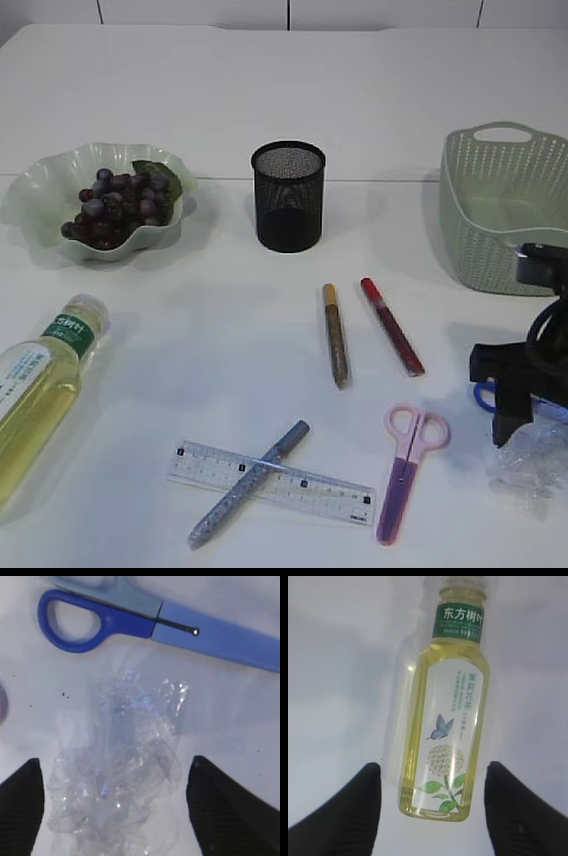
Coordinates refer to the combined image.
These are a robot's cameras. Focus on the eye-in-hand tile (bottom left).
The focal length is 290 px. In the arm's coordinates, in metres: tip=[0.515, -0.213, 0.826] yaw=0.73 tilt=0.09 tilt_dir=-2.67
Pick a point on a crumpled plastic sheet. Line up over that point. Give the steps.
Crumpled plastic sheet: pixel (115, 762)
Going straight down, the gripper lands at: (118, 726)
Offset right in the picture ≈ -0.001 m
Offset up in the picture ≈ -0.022 m
Picture right, in the arm's axes = (cos(yaw), sin(yaw)) = (cos(0.73), sin(0.73)) = (0.745, 0.667)
Picture up, in the arm's axes = (-sin(yaw), cos(yaw)) = (-0.667, 0.745)
Move = offset right * picture right + offset up * picture up = -0.001 * (0.745, 0.667) + (-0.022) * (-0.667, 0.745) = (0.014, -0.017) m
Target = tip + move = (0.515, -0.213) + (0.014, -0.017) = (0.529, -0.230) m
Length of the move = sqrt(0.014^2 + (-0.017)^2) = 0.022 m
Lined up before moving (within 0.02 m)? 0.022 >= 0.02, so no
